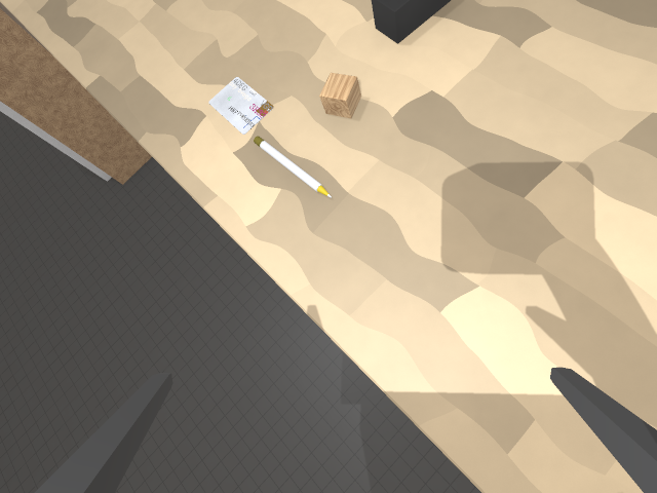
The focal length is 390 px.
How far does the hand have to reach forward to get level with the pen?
366 mm
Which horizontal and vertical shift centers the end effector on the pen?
49 mm left and 29 mm up
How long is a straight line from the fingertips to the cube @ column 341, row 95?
390 mm
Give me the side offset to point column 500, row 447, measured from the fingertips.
133 mm right
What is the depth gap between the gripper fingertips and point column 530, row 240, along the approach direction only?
259 mm
